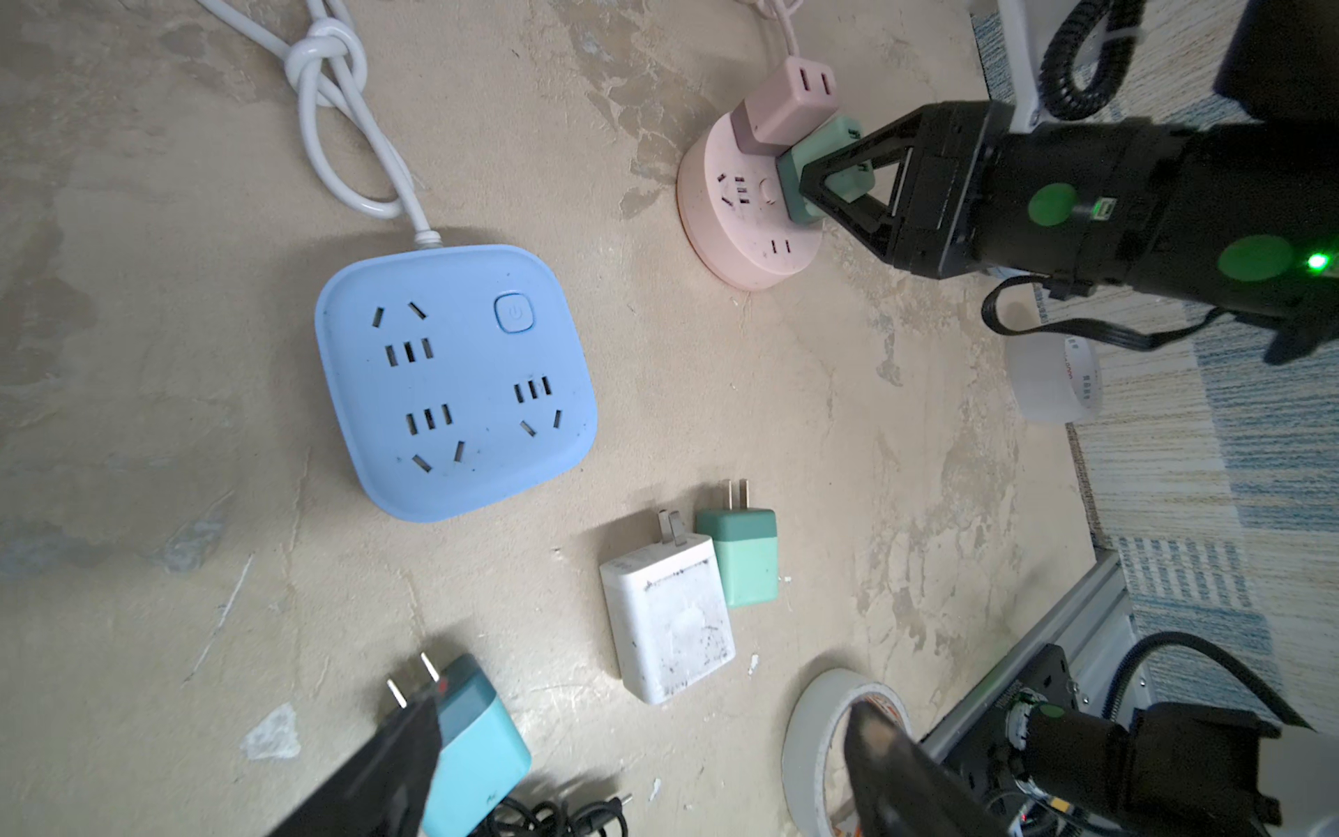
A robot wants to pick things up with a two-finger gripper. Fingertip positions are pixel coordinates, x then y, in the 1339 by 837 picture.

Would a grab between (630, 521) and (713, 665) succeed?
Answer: Yes

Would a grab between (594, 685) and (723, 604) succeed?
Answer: Yes

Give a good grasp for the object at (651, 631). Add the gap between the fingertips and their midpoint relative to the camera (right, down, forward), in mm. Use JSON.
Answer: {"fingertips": [[621, 697], [672, 503]], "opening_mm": 90, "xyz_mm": [3, 90, 237]}

